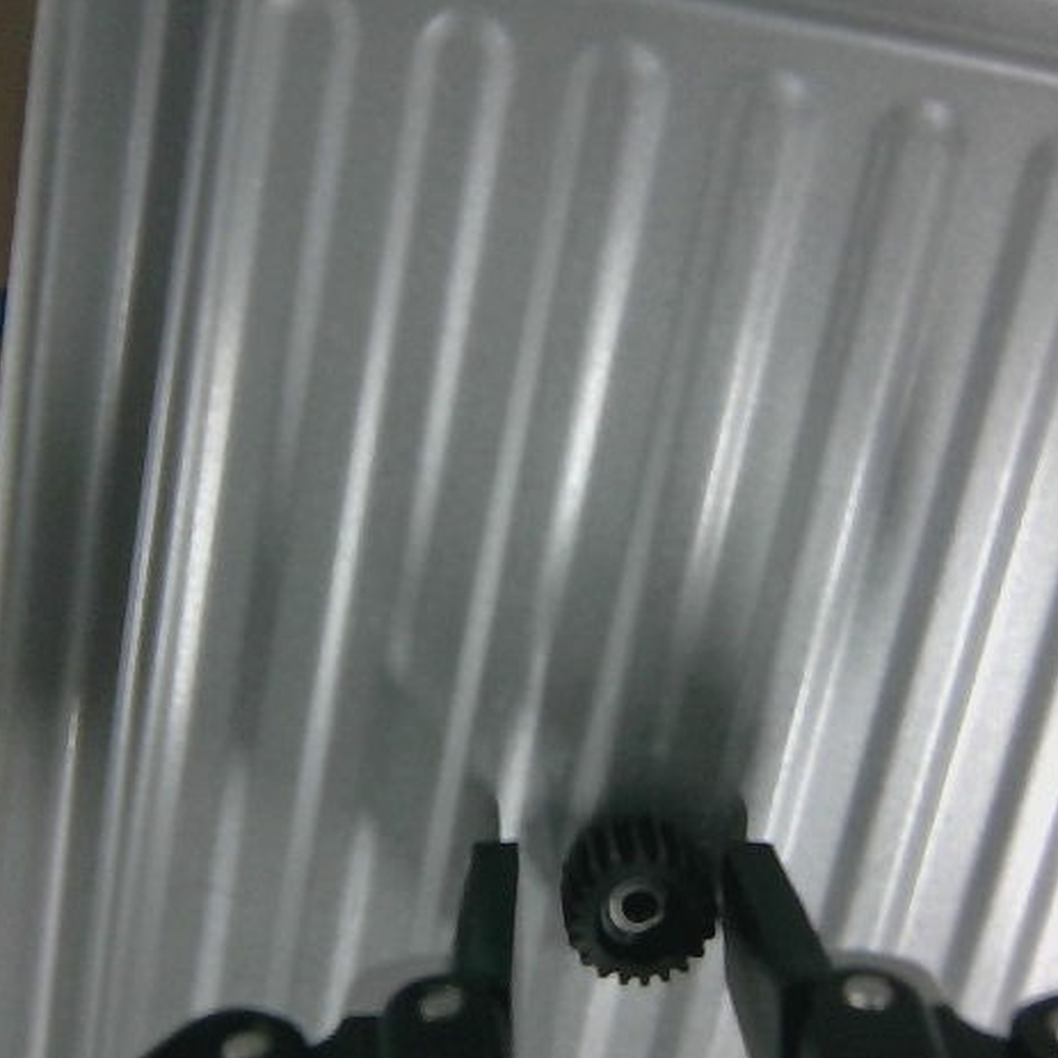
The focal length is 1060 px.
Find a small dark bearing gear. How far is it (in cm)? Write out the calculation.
Location: (640, 912)
Endpoints: (632, 819), (646, 983)
Span in the image = sqrt((646 - 632)^2 + (983 - 819)^2) = 165 px
True span: about 2.2 cm
Depth = focal length * true span / span in the image = 1060 * 2.2 / 165 = 14.1 cm
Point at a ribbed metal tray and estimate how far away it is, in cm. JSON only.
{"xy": [560, 398], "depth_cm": 14.7}
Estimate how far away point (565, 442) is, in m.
0.148
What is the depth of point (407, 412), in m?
0.148
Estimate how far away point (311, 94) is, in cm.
14.0
